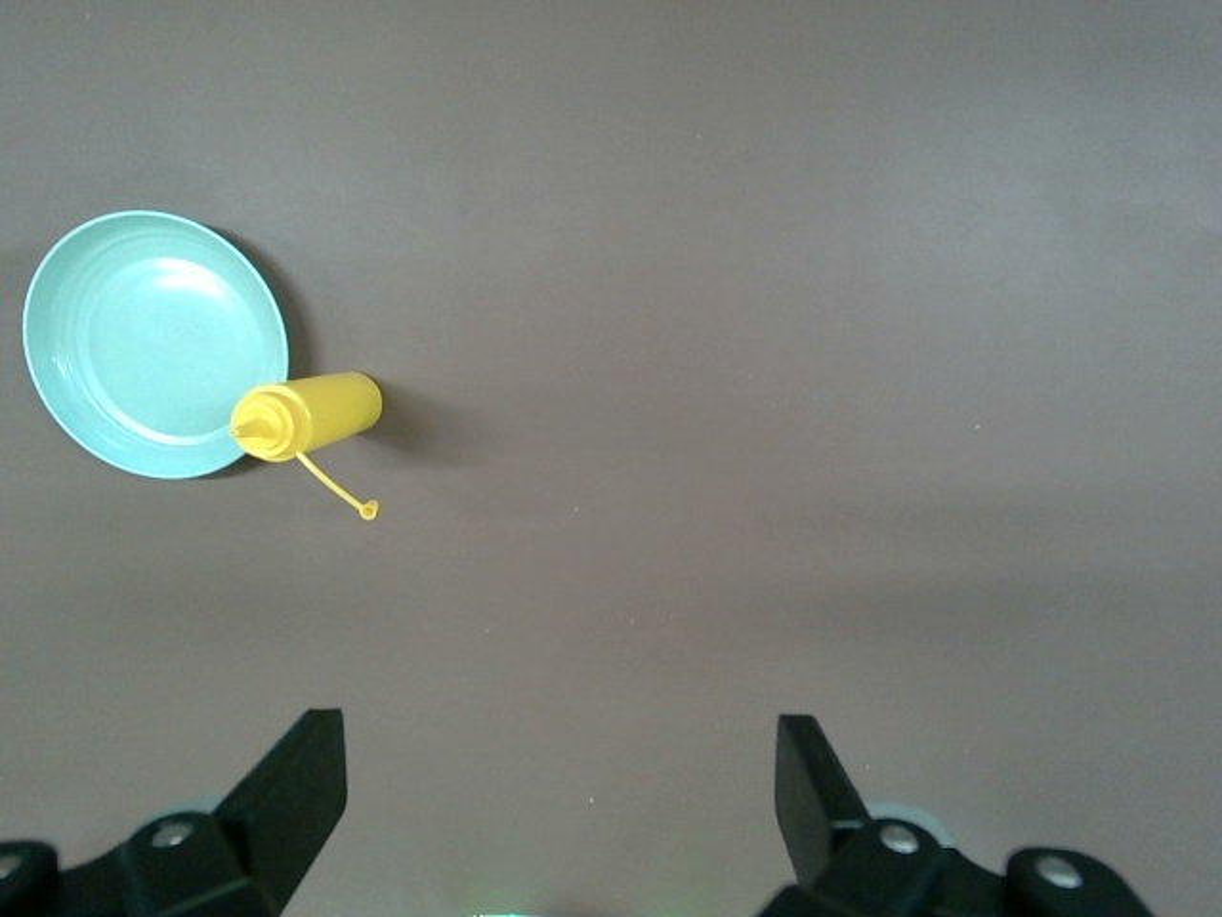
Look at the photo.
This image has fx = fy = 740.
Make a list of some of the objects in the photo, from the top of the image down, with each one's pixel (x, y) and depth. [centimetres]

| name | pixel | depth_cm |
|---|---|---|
| turquoise plate | [144, 333] | 56.8 |
| yellow squeeze bottle | [273, 423] | 43.1 |

